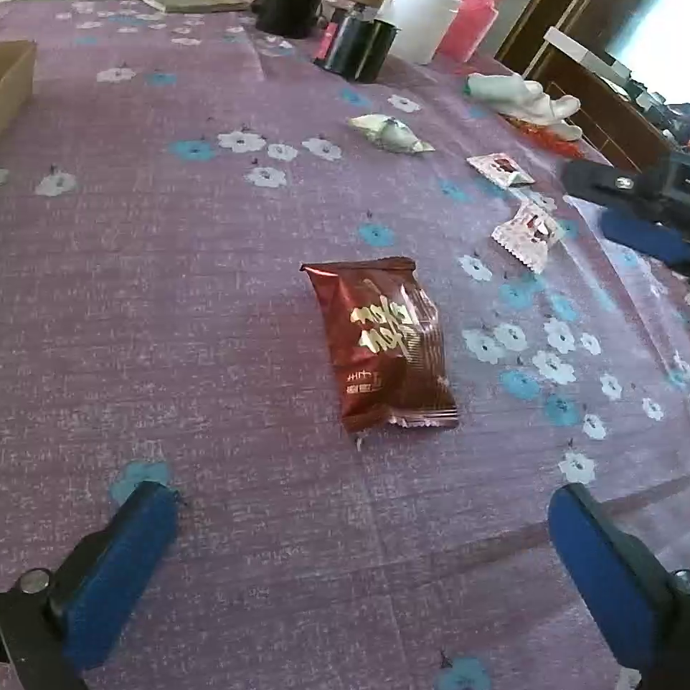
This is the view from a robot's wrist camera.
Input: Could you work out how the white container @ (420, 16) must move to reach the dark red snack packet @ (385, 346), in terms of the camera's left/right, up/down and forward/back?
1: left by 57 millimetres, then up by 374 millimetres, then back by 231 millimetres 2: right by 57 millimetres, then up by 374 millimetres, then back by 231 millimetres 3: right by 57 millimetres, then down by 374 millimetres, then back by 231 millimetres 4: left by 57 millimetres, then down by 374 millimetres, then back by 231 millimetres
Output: 4
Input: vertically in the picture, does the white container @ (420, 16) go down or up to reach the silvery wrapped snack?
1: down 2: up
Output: 1
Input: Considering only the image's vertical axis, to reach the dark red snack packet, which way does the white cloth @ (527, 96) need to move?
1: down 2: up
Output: 1
